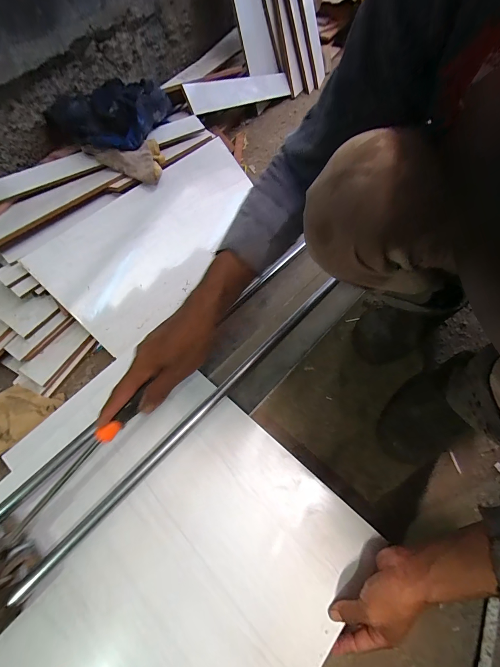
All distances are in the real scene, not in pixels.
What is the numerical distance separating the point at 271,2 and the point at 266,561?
1.31m

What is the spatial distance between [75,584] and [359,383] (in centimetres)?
55.0

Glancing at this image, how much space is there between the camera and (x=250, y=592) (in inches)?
16.40

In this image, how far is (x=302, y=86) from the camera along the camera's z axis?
3.294ft

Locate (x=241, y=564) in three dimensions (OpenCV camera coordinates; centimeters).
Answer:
(-1.2, 33.3, 42.8)

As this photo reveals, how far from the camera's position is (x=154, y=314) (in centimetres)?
59.8

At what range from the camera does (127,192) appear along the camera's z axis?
1.999ft

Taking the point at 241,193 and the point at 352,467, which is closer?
the point at 352,467

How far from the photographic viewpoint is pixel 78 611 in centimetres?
39.7

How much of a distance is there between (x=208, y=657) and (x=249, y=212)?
0.58m

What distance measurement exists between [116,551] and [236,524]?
17.3cm

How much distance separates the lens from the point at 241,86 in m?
0.82

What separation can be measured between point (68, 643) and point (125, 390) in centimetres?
34.9

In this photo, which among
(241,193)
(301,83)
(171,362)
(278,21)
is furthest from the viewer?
(301,83)

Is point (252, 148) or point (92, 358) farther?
point (252, 148)

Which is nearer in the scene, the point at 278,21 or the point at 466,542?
the point at 466,542

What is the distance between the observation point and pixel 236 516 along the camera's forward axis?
45.4 centimetres

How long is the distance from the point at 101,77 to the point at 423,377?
96.3cm

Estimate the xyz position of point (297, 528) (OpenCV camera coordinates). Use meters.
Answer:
(0.072, 0.294, 0.447)

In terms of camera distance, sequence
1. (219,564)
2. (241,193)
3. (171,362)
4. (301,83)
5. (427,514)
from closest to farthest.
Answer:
(171,362)
(219,564)
(427,514)
(241,193)
(301,83)

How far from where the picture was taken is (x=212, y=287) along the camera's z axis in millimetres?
356

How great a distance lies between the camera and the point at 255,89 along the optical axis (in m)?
0.86

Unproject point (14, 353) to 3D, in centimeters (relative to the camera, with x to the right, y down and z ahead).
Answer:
(-42.7, 3.6, 53.8)
